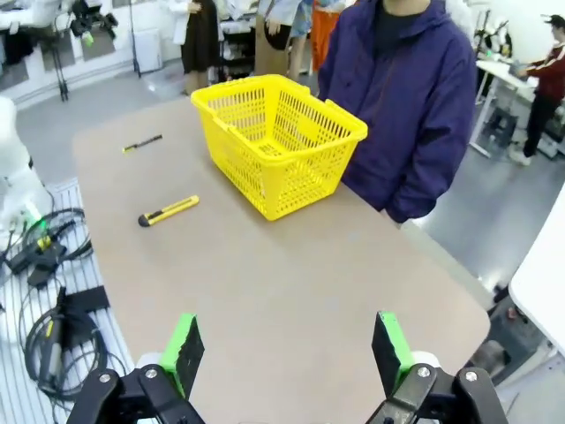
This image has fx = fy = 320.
Q1. Next, the distance between the surface at (475, 144) and the surface at (111, 157).
A1. 3.34 m

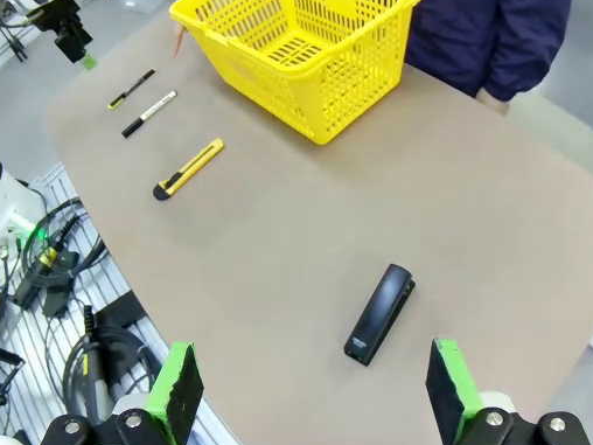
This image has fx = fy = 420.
Q2. Next, the distance between the surface at (564, 166) and the surface at (213, 35).
A2. 0.55 m

